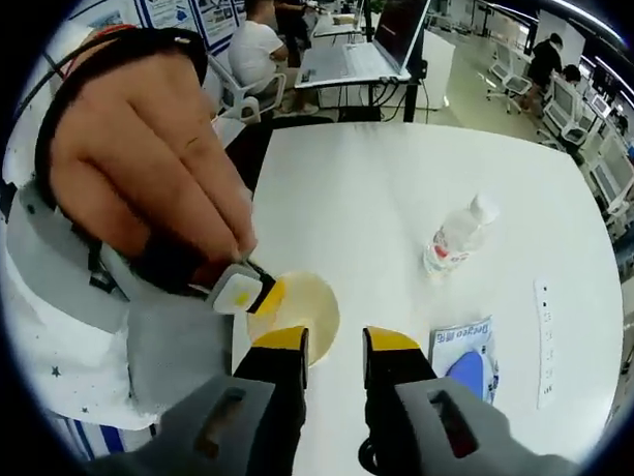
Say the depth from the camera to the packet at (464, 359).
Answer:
236 millimeters
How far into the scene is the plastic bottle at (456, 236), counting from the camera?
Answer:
216 millimeters
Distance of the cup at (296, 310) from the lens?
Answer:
145 millimeters
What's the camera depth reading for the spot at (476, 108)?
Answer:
1692 millimeters
